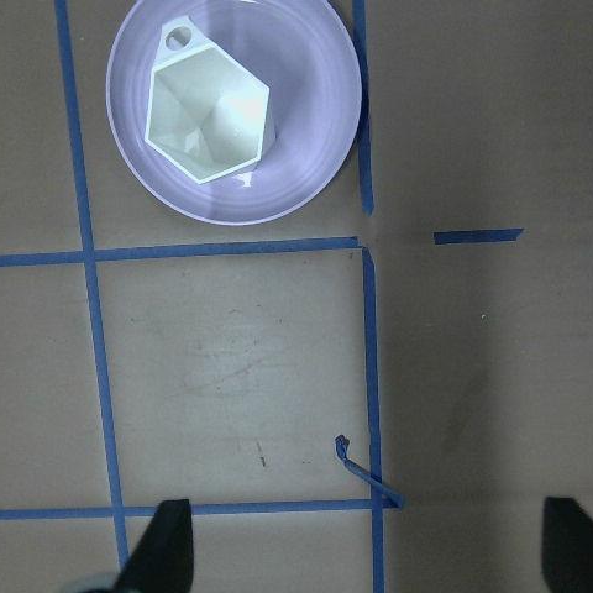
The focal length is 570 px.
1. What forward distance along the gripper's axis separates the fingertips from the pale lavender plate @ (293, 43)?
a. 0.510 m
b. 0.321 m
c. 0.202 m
b.
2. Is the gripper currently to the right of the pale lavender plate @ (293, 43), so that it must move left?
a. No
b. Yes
b.
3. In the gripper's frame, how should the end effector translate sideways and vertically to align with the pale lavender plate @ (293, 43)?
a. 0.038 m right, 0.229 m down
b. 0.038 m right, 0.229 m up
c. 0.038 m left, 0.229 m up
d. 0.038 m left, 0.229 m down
c.
